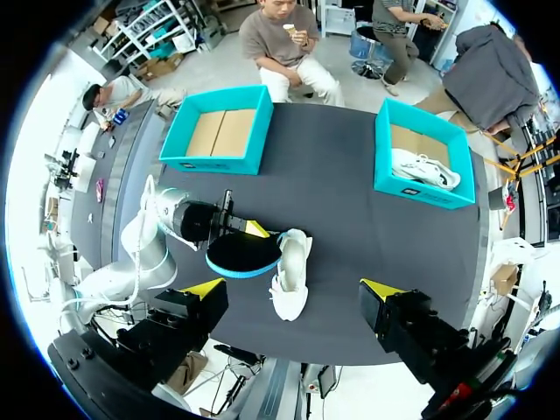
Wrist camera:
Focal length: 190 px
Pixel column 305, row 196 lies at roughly 59 cm from the camera.
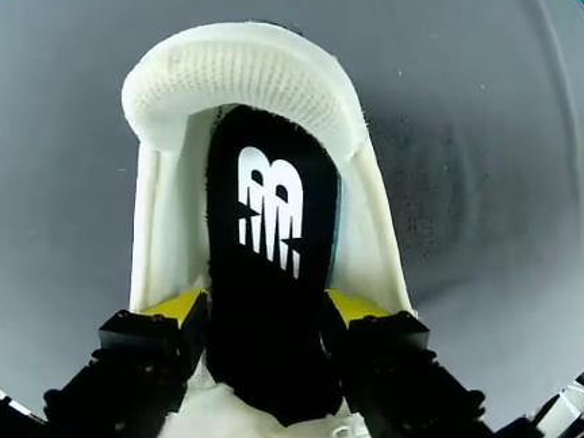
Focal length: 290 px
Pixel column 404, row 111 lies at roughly 15 cm from the camera.
